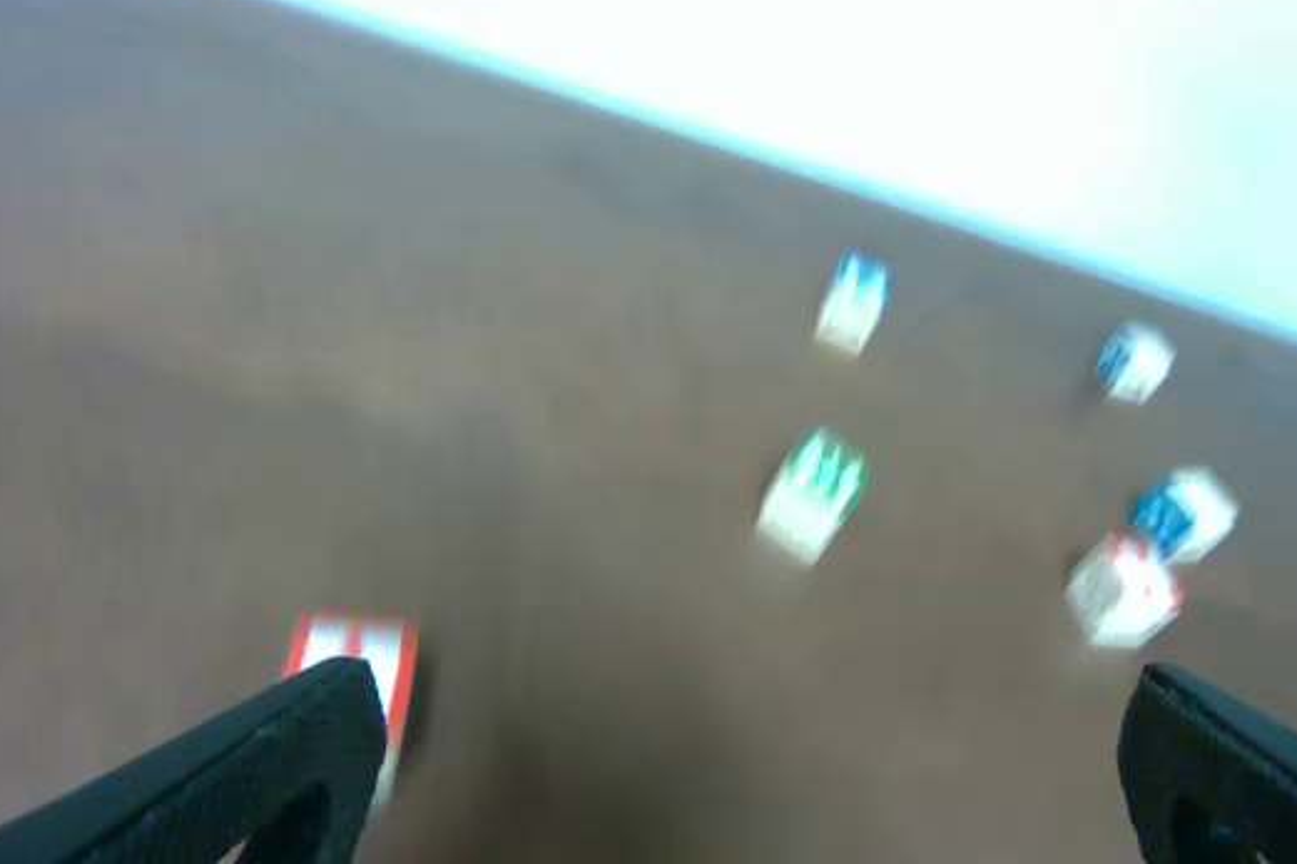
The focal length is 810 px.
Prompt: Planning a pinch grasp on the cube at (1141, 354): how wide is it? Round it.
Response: About 2 inches

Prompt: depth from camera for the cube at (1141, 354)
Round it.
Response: About 21 inches

